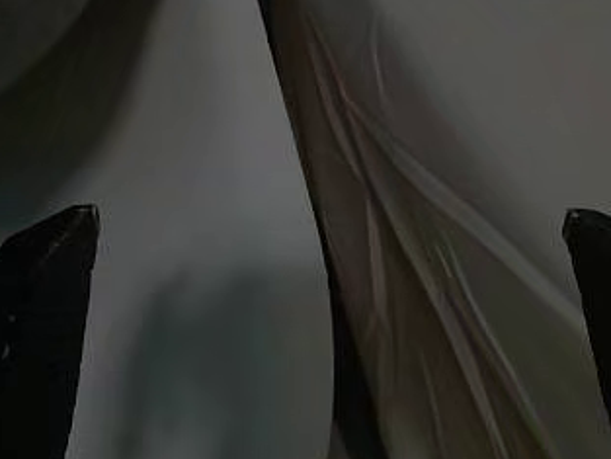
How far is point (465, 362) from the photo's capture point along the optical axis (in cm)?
36.0

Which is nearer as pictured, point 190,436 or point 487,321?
point 190,436

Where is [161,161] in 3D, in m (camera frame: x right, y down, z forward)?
(-0.050, -0.024, 0.272)

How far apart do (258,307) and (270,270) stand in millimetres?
13

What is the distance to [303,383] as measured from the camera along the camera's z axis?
0.238 m

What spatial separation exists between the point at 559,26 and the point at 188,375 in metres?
0.264

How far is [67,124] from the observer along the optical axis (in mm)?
278

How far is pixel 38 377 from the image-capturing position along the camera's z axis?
0.085 metres

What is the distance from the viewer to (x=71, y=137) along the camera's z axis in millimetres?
276

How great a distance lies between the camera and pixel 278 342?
0.796 feet

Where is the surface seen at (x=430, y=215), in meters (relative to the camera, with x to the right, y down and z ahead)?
(0.058, -0.007, 0.371)

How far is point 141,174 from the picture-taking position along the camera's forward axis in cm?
27.0

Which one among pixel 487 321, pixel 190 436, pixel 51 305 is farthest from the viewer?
pixel 487 321

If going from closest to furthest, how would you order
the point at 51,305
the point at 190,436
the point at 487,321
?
the point at 51,305 → the point at 190,436 → the point at 487,321

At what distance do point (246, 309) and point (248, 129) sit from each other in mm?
67

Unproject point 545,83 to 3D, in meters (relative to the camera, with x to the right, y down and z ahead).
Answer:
(0.112, -0.069, 0.368)

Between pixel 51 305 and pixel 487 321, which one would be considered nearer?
pixel 51 305

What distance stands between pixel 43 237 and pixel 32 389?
2.0 cm

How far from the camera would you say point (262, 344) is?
0.242m

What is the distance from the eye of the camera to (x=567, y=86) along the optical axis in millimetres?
365
